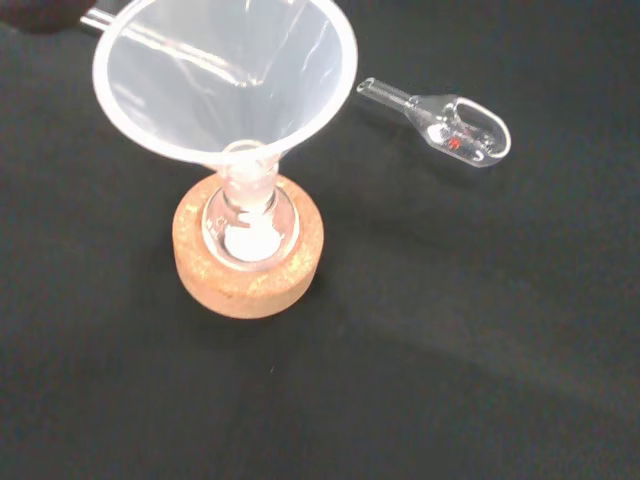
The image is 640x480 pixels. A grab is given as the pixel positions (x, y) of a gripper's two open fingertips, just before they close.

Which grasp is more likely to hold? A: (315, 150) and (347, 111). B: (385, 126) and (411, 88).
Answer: B

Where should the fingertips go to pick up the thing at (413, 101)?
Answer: [[404, 149], [427, 86]]

